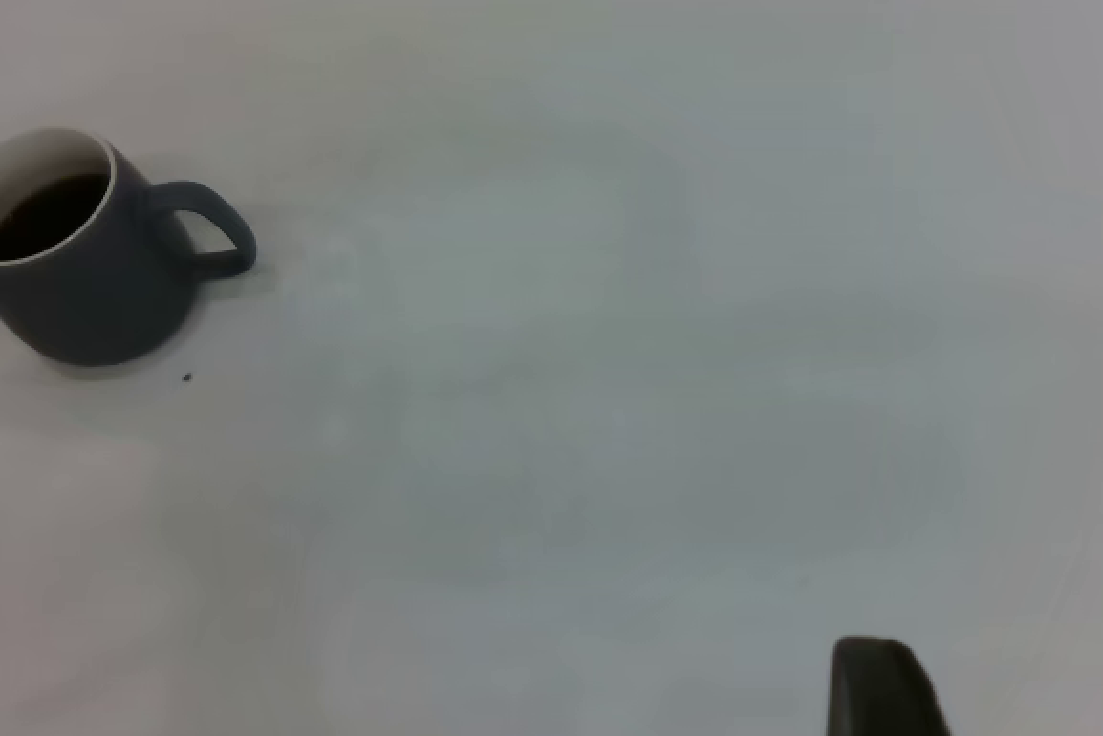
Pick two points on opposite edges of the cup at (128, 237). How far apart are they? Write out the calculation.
Actual size ≈ 9.6 cm
Opposite edges: (128, 161), (128, 360)
Size in pixels = 360 - 161 = 199 px
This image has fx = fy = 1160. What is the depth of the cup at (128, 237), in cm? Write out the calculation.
Depth = focal length · actual size / size in pixels = 1160 · 9.6 / 199 = 56.0 cm
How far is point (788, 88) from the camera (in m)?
0.618
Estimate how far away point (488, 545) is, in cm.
50.4
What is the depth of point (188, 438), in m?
0.539
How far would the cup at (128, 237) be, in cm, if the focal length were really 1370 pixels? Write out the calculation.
Depth = focal length · actual size / size in pixels = 1370 · 9.6 / 199 = 66.1 cm
